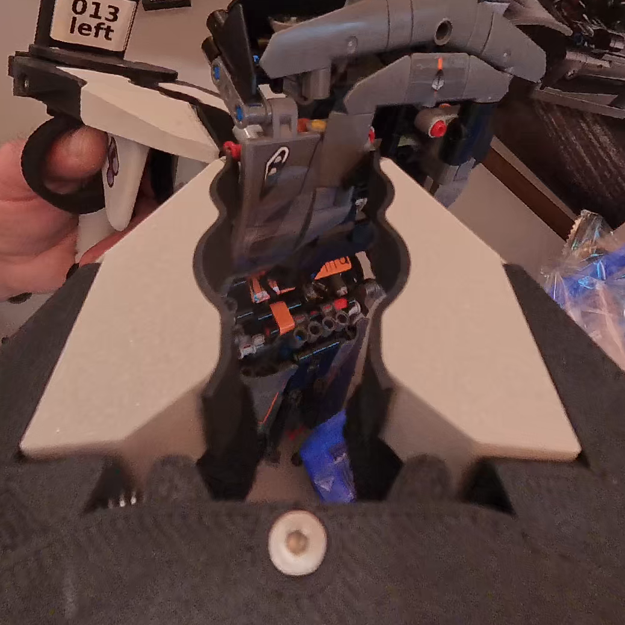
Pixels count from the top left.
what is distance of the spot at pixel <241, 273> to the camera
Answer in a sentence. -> Its depth is about 15.0 cm.
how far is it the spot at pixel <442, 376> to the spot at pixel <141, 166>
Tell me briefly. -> Roughly 14.8 cm in a straight line.
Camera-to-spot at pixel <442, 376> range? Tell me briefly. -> 7.5 cm or so.
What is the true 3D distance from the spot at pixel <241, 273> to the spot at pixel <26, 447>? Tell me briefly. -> Straight line: 9.0 cm.
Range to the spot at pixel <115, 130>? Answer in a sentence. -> Its depth is about 16.2 cm.
